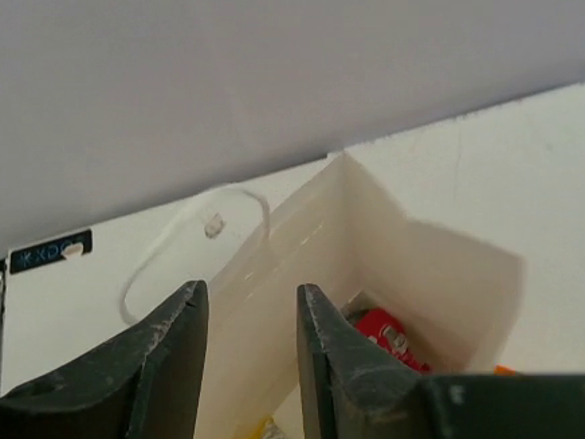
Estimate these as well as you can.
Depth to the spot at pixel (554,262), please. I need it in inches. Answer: 20.6
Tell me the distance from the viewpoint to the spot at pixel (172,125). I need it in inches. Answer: 21.3
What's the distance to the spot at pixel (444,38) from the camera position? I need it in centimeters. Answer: 52.3
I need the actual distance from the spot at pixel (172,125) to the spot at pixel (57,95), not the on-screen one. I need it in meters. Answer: 0.115
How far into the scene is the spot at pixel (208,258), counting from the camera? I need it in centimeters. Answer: 59.2
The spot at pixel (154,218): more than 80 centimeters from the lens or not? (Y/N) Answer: N
